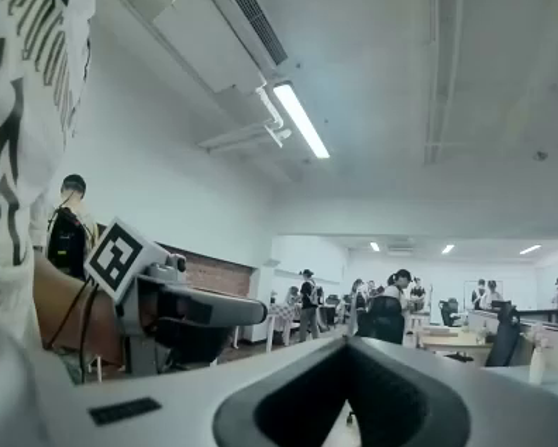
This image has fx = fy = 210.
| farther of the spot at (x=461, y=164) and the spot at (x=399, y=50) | the spot at (x=461, y=164) |
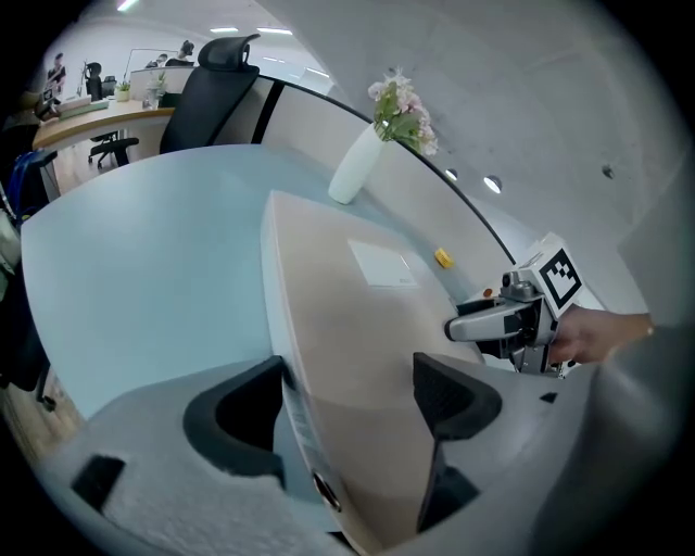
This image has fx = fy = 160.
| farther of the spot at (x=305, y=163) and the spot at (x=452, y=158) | the spot at (x=452, y=158) |
